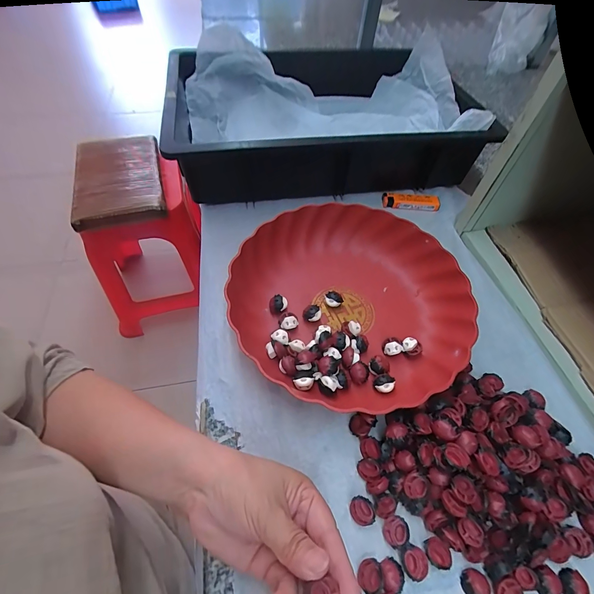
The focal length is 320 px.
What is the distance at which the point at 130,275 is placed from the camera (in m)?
1.50

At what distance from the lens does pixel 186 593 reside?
321 mm

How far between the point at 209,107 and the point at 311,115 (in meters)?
0.18

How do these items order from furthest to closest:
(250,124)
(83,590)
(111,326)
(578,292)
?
(111,326) > (250,124) > (578,292) > (83,590)

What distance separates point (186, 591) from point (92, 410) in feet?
0.70

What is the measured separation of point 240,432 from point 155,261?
4.854 ft

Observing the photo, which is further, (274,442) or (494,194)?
(494,194)

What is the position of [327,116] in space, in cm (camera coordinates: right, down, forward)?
(5.5, -32.8, 58.7)

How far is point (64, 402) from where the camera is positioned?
272mm

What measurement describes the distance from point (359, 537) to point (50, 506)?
0.694ft

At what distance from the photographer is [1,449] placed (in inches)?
7.35

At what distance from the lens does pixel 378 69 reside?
2.039 feet

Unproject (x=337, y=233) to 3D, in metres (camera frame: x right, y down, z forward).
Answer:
(0.051, -0.082, 0.415)

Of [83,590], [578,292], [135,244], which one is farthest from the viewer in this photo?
[135,244]

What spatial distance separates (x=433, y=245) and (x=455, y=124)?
0.20m

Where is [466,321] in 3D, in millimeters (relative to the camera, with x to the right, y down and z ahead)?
(167, 24, 317)

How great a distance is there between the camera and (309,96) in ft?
1.99

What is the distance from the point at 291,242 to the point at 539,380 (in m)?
0.30

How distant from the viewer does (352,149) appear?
1.347 feet

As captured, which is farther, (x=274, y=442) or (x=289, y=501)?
(x=274, y=442)

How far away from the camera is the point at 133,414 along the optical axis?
27.6cm

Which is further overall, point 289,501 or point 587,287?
point 587,287

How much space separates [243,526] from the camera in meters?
0.21
